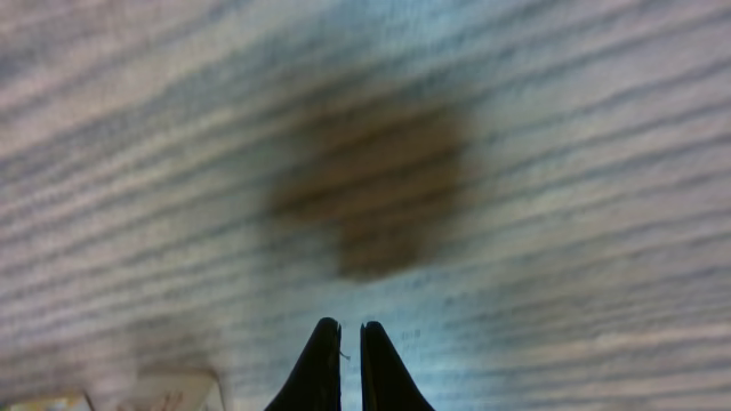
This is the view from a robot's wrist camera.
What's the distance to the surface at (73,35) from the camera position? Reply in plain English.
About 10.0 cm from the camera.
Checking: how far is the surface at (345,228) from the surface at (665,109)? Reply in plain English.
Close to 9.0 cm.
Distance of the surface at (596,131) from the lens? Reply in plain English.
The surface at (596,131) sits about 9.7 cm away.
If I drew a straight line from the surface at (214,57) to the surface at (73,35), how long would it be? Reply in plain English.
roughly 4.0 cm
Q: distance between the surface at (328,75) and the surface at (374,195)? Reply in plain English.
It comes to 3.5 cm.
